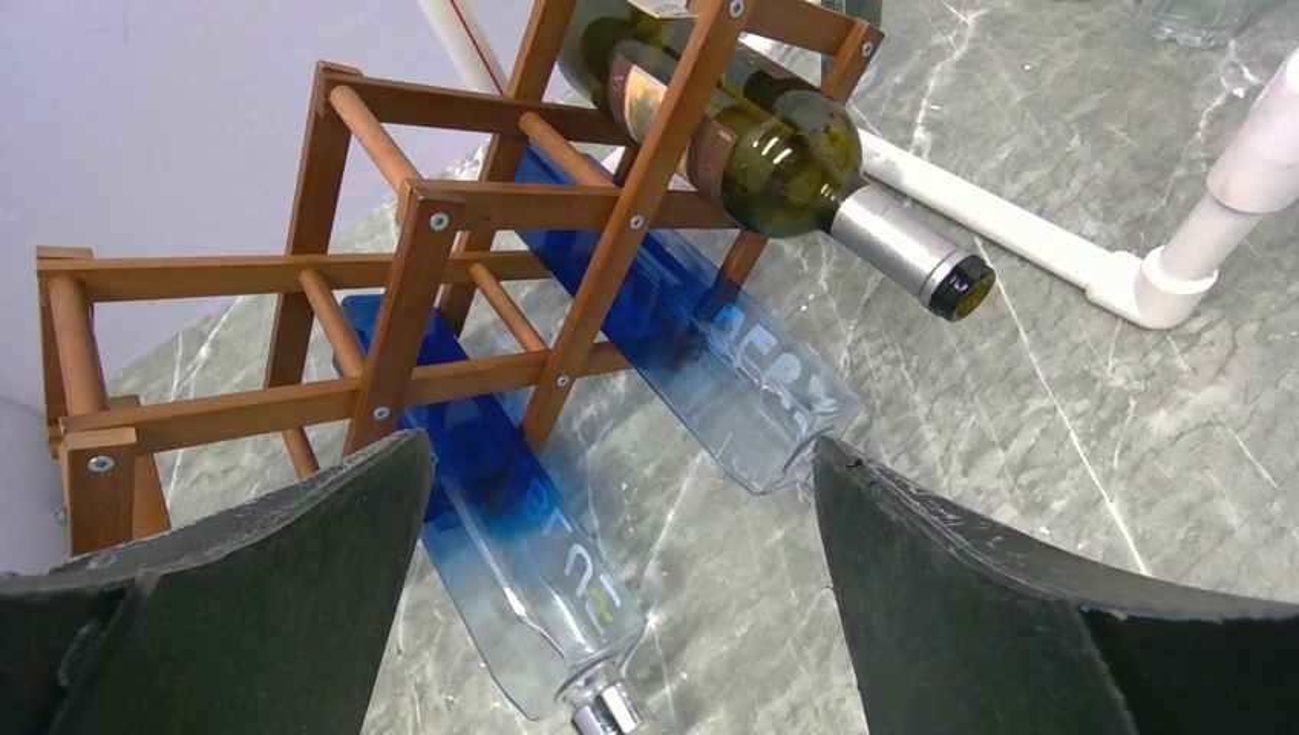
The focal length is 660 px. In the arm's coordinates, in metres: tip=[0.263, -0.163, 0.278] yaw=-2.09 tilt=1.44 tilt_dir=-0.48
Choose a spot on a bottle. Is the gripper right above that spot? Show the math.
Bottle: at (552, 616)
Where the gripper would land: (748, 642)
Error right in the picture: about -0.082 m
Error up in the picture: about -0.001 m
Picture right, in the arm's axes = (cos(yaw), sin(yaw)) = (cos(-2.09), sin(-2.09)) = (-0.496, -0.868)
Picture up, in the arm's axes = (-sin(yaw), cos(yaw)) = (0.868, -0.496)
Move = error right * picture right + error up * picture up = -0.082 * (-0.496, -0.868) + (-0.001) * (0.868, -0.496) = (0.040, 0.072) m
New position = tip + move = (0.263, -0.163) + (0.040, 0.072) = (0.303, -0.091) m
Length of the move = sqrt(0.040^2 + 0.072^2) = 0.082 m
Lined up (within 0.02 m)? 0.082 >= 0.02, so no
